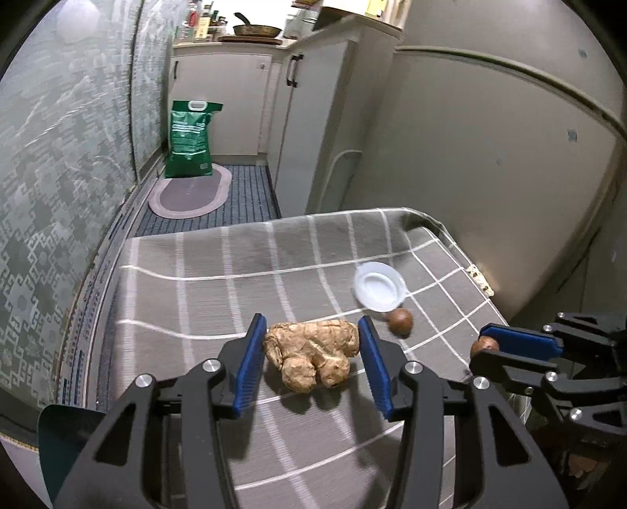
[request] Distance from the surface at (403, 225) to the surface at (277, 241)? Report lengths in meters.
[reply] 0.118
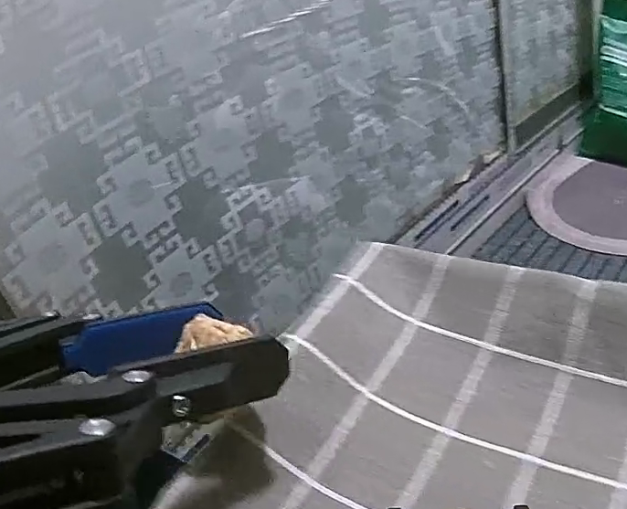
[request] Distance from the surface at (182, 317) to the surface at (393, 158)? Report lengths in meters.
[reply] 0.679
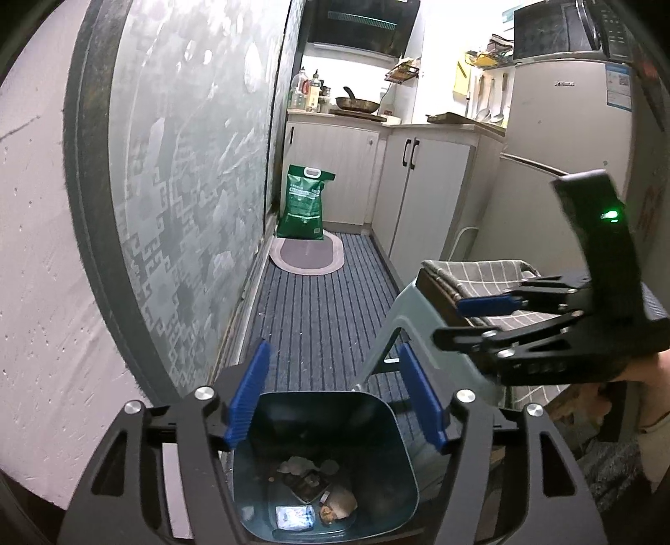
[request] Distance from the surface at (395, 455) to the surface at (307, 169)? Report lengths in meters.
[reply] 1.413
